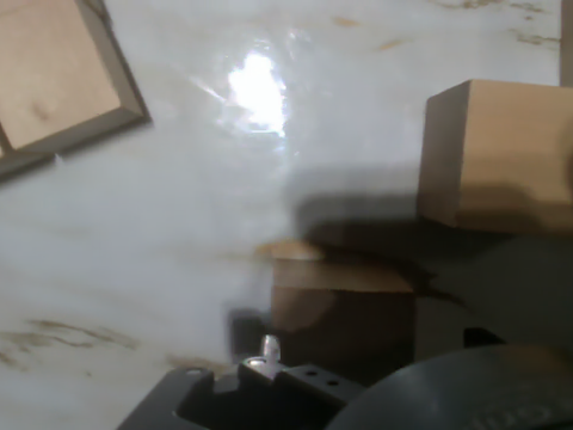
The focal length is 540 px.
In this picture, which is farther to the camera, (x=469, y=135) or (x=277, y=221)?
(x=277, y=221)

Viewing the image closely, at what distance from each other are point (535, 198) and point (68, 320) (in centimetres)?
22.8

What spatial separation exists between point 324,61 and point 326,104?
0.068ft

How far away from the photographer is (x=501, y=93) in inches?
8.32

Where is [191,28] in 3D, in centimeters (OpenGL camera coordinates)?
(-4.6, 9.1, -26.3)

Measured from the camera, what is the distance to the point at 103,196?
0.271 metres

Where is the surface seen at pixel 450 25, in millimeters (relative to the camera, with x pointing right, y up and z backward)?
(80, 92, -265)

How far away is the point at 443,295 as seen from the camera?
0.280 metres

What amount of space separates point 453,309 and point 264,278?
99mm

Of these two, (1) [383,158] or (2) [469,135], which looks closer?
(2) [469,135]

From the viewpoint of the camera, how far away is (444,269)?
27.8 cm

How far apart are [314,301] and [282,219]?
0.067 m

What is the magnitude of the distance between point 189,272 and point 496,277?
0.157m

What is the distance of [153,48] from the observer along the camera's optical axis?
26.4 centimetres

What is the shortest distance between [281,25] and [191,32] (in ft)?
0.143

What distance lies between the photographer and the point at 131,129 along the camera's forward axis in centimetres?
26.8

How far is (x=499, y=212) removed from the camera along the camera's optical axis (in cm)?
21.7

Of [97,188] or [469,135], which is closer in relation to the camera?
[469,135]

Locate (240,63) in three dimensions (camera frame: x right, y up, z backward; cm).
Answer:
(-2.3, 7.4, -26.5)

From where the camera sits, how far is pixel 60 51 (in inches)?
8.49

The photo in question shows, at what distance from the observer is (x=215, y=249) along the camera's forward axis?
0.275 m
